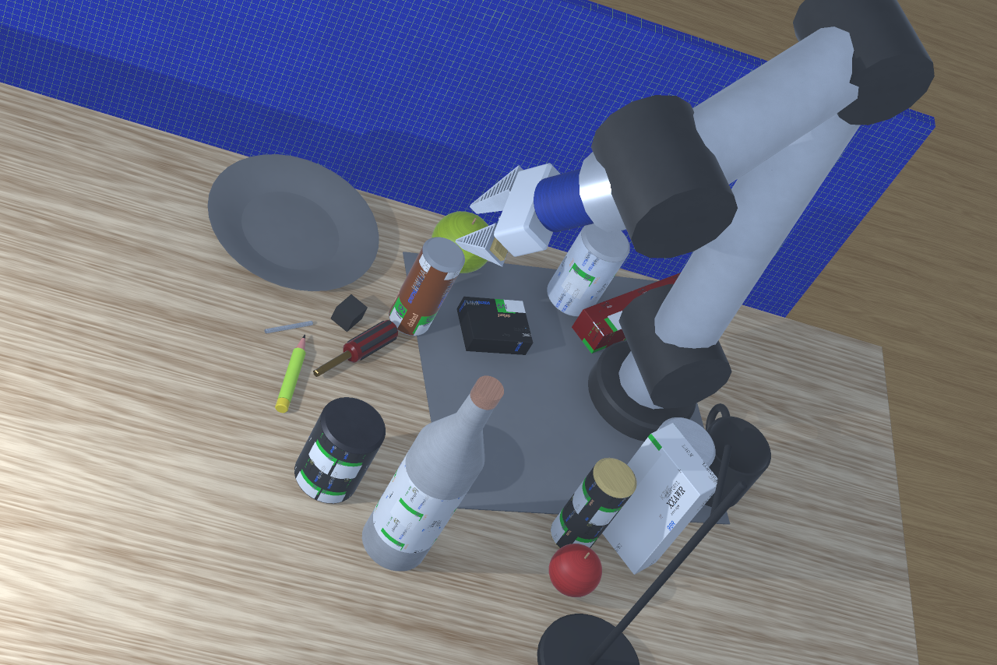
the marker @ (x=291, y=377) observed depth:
2.11 m
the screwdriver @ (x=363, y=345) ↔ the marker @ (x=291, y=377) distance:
0.10 m
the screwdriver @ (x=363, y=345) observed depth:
2.17 m
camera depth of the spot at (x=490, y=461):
2.16 m
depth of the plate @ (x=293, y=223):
2.27 m
